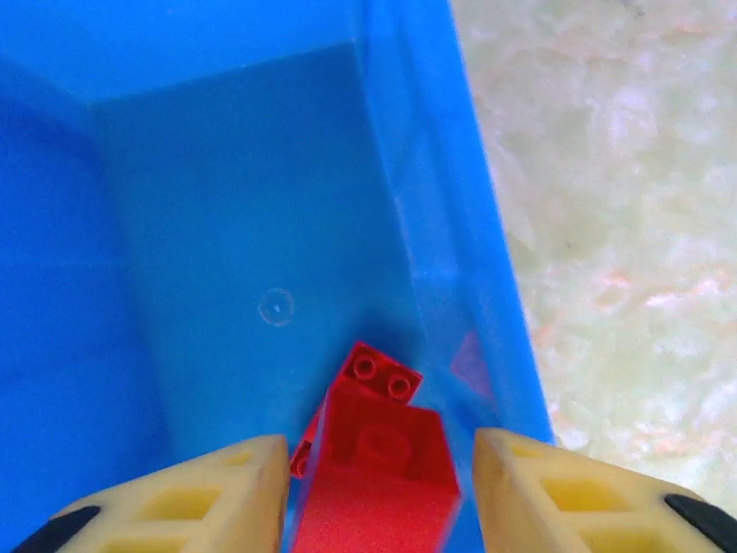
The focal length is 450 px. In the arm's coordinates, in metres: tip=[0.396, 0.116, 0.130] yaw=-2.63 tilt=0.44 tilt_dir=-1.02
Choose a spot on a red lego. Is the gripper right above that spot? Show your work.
Red lego: pixel (380, 492)
Going straight down, the gripper lands at: (380, 453)
Offset right in the image ≈ 0.000 m
Offset up in the image ≈ -0.007 m
Image right, in the arm's axes = (cos(yaw), sin(yaw)) = (cos(-2.63), sin(-2.63)) = (-0.872, -0.490)
Image up, in the arm's axes = (-sin(yaw), cos(yaw)) = (0.490, -0.872)
Move = offset right · image right + offset up · image up = 0.000 · (-0.872, -0.490) + (-0.007) · (0.490, -0.872) = (-0.003, 0.006) m
Goal = tip + move = (0.396, 0.116) + (-0.003, 0.006) = (0.393, 0.122) m
Distance to move = √((-0.003)² + 0.006²) = 0.007 m
Lined up (within 0.02 m)? 0.007 < 0.02, so yes
